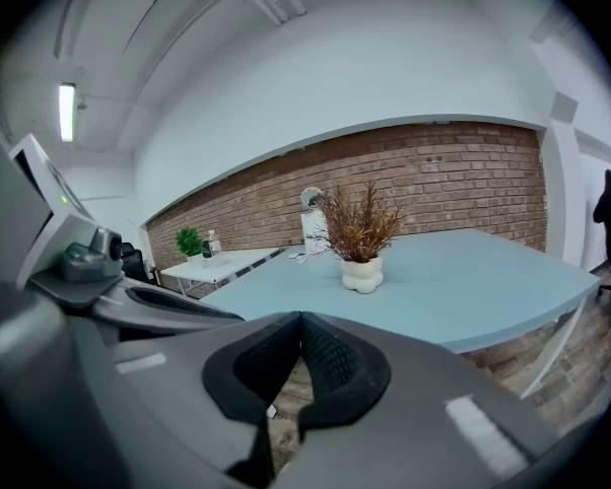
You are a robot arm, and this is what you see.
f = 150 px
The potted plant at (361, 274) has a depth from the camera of 0.34 metres.
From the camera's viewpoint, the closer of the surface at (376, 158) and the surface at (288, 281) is the surface at (288, 281).
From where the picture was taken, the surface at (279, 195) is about 1.04 metres away.
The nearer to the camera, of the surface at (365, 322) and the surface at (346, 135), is the surface at (365, 322).
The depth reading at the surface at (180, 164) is 1.20 metres.
